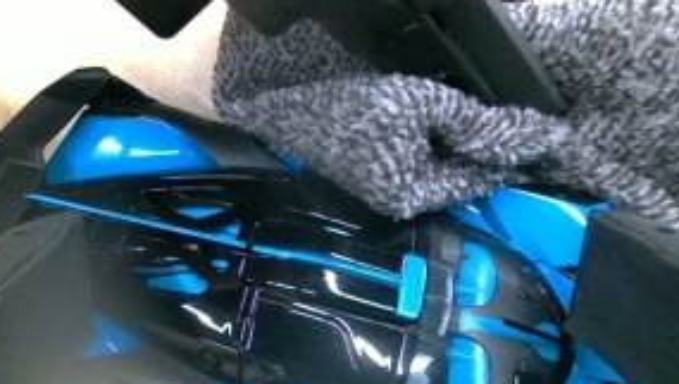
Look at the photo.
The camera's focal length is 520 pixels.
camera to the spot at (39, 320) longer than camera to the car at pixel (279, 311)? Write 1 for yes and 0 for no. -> 0
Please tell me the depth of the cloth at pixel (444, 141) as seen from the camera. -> About 9.8 cm
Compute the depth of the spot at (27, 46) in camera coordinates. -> About 15.9 cm
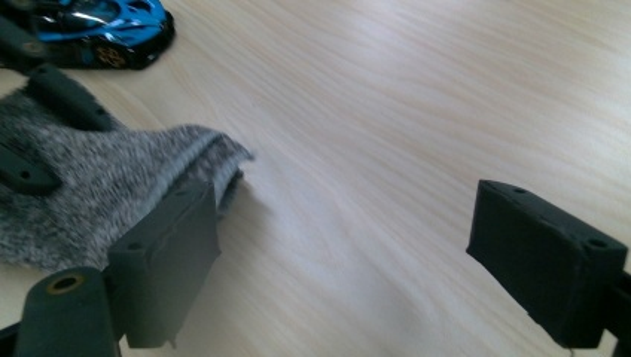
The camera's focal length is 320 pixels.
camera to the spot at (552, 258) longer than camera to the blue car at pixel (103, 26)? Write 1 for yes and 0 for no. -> 0
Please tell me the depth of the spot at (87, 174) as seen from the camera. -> About 14.2 cm
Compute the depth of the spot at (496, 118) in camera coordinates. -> About 19.7 cm
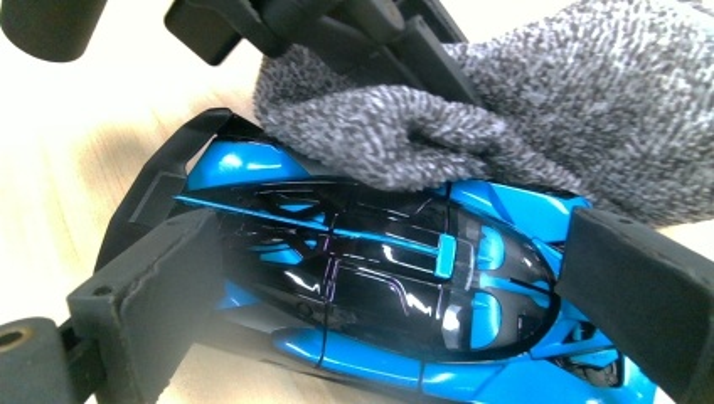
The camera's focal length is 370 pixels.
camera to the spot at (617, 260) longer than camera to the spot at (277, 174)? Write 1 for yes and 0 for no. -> 0
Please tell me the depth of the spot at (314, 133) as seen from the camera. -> About 9.8 cm
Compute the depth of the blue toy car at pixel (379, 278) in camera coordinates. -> About 8.1 cm
